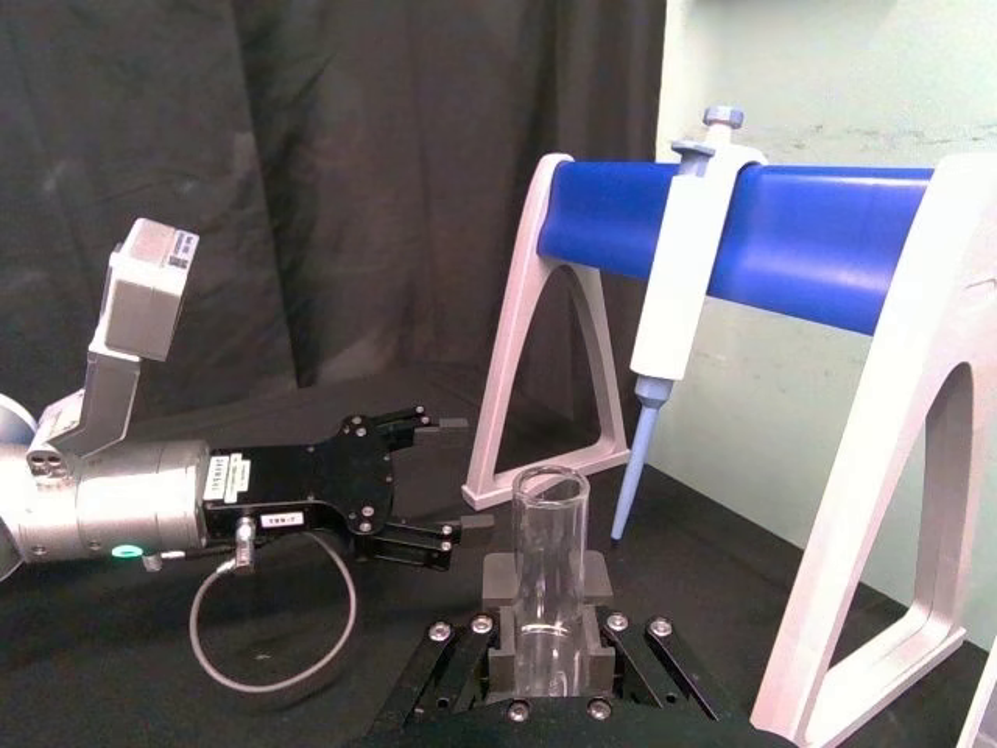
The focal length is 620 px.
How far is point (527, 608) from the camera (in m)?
0.143
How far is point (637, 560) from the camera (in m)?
0.448
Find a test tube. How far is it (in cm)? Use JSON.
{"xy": [549, 491], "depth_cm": 14.3}
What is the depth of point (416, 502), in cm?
51.3
